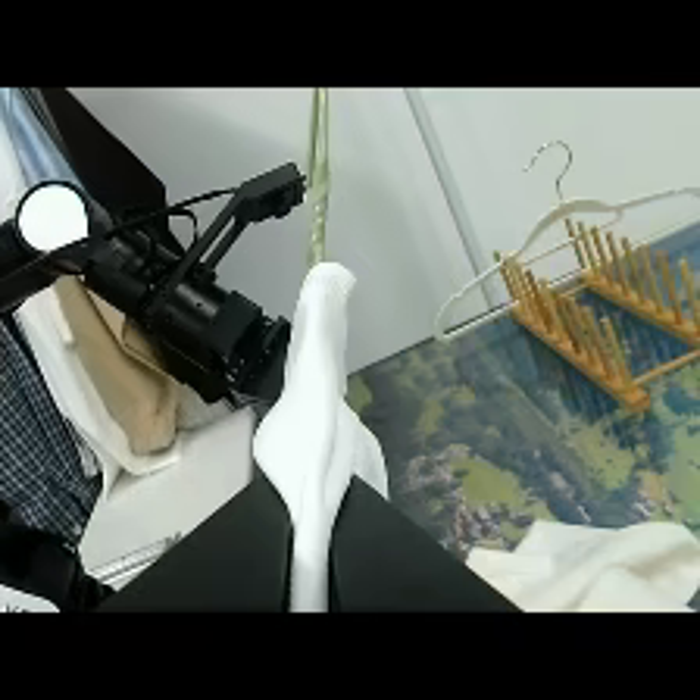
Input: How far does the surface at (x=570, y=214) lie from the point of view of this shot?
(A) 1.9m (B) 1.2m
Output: (B)
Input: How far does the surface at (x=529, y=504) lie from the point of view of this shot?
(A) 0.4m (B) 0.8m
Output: (B)
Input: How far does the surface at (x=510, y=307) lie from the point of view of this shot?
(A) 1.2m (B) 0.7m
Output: (A)
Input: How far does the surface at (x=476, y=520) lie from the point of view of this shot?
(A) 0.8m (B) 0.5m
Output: (A)
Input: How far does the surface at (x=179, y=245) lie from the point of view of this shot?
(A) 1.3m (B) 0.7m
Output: (A)
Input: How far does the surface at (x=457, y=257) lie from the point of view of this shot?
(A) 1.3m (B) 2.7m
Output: (A)
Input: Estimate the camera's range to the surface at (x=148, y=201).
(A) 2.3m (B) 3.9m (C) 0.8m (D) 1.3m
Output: (D)
